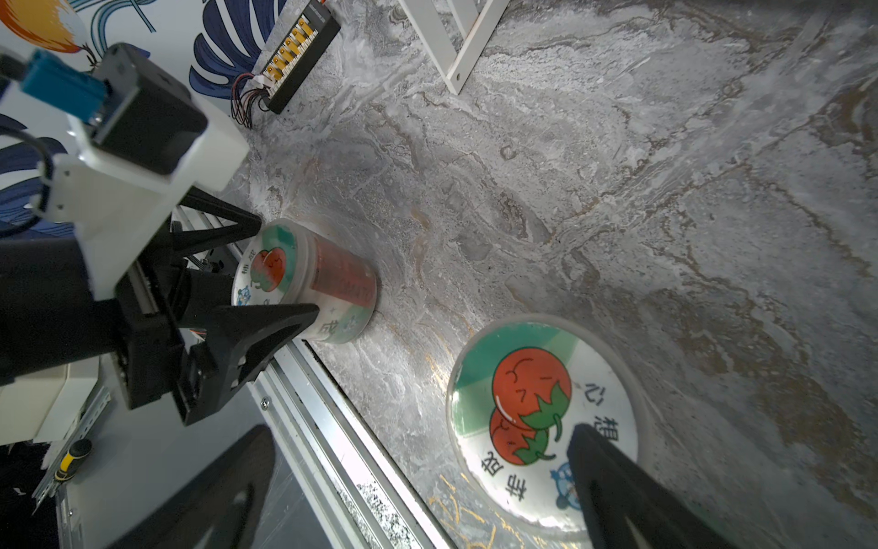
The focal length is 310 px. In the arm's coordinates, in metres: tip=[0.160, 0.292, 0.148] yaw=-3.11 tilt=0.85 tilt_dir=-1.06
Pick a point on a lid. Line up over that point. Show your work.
Lid: at (535, 382)
Where the gripper would land: (482, 415)
Offset right in the image ≈ 0.025 m
Offset up in the image ≈ 0.014 m
Image right, in the arm's axes = (cos(yaw), sin(yaw)) = (cos(-3.11), sin(-3.11)) = (-1.000, -0.032)
Image up, in the arm's axes = (-sin(yaw), cos(yaw)) = (0.032, -1.000)
Move = offset right · image right + offset up · image up = 0.025 · (-1.000, -0.032) + 0.014 · (0.032, -1.000) = (-0.025, -0.015) m
Goal = tip + move = (0.160, 0.292) + (-0.025, -0.015) = (0.135, 0.277) m
Length of the move = √((-0.025)² + (-0.015)²) = 0.029 m
Lined up already (within 0.02 m)? 0.029 ≥ 0.02, so no
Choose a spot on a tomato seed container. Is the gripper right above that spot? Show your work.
Tomato seed container: at (294, 267)
Where the gripper would land: (482, 415)
Offset right in the image ≈ -0.126 m
Offset up in the image ≈ 0.079 m
Image right, in the arm's axes = (cos(yaw), sin(yaw)) = (cos(-3.11), sin(-3.11)) = (-1.000, -0.032)
Image up, in the arm's axes = (-sin(yaw), cos(yaw)) = (0.032, -1.000)
Move = offset right · image right + offset up · image up = -0.126 · (-1.000, -0.032) + 0.079 · (0.032, -1.000) = (0.129, -0.075) m
Goal = tip + move = (0.160, 0.292) + (0.129, -0.075) = (0.289, 0.217) m
Length of the move = √(0.129² + (-0.075)²) = 0.149 m
Lined up (within 0.02 m)? 0.149 ≥ 0.02, so no
